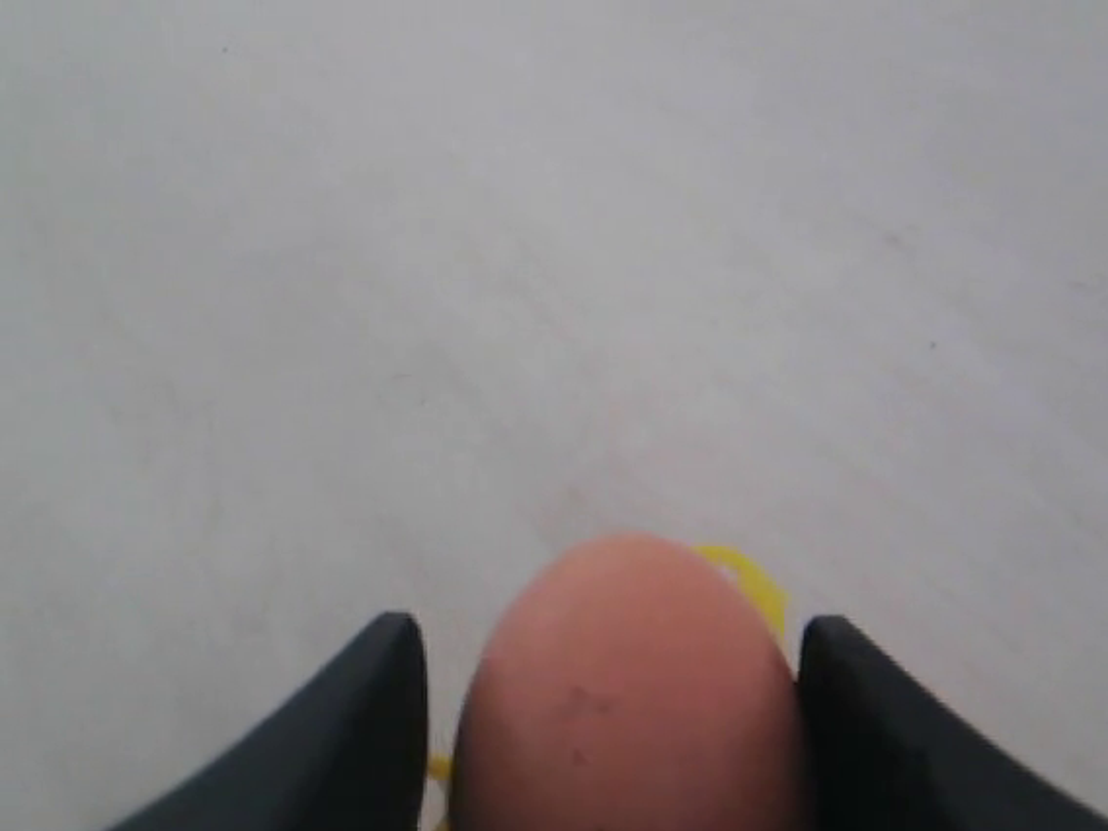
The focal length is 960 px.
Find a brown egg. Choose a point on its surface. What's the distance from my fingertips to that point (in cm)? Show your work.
Where the fingertips would meet: at (617, 683), depth ≈ 12.0 cm
Brown egg: at (631, 785), depth ≈ 9.5 cm
Forward = object depth - fingertip depth = 9.5 - 12.0 = -2.5 cm
Right of the fingertips ≈ 0.1 cm
Down from the fingertips ≈ 0.3 cm
Straight-line distance = √(forward² + right² + down²) = √((-2.5)² + 0.1² + 0.3²) = 2.5 cm
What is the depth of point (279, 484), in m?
0.209
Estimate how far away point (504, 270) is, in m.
0.241
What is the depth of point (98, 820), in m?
0.169
